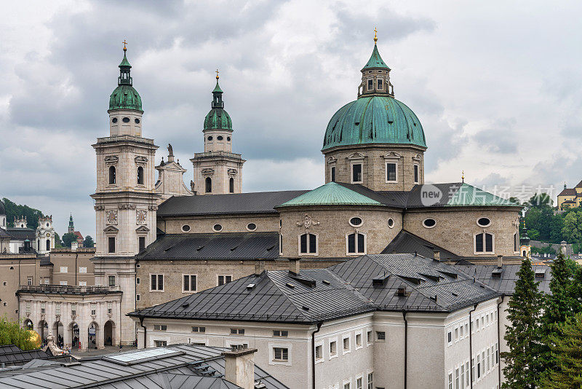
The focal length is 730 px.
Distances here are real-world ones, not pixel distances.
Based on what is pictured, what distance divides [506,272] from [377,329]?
2261cm

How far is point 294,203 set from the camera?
2699 inches

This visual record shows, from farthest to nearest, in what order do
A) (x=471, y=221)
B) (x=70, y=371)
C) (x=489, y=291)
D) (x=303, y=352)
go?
1. (x=471, y=221)
2. (x=489, y=291)
3. (x=303, y=352)
4. (x=70, y=371)

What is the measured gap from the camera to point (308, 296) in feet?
132

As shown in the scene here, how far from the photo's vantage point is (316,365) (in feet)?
119

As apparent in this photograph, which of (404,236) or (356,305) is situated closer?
(356,305)

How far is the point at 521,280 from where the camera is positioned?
4475 centimetres

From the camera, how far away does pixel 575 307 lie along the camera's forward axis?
42.2 meters

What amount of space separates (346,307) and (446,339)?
20.4ft

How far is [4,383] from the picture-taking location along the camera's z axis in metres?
21.3

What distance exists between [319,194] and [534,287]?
2790 cm

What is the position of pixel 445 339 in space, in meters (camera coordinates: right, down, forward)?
(8.74, 8.17, 41.03)

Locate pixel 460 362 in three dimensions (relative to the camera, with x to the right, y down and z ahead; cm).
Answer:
(1023, 1014, 4388)

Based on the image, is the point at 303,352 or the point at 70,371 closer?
the point at 70,371

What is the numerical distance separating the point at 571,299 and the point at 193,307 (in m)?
21.8

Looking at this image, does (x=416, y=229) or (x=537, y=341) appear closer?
(x=537, y=341)

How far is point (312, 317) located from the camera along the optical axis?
36062 mm

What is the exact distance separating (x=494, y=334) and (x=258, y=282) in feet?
72.2

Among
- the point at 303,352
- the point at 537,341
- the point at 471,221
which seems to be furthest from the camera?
the point at 471,221

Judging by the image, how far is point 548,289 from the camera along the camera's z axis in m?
60.6

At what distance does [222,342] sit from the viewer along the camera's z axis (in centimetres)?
3847

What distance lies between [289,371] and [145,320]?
988 centimetres

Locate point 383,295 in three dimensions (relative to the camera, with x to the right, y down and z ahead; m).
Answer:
(5.55, 6.07, 43.72)
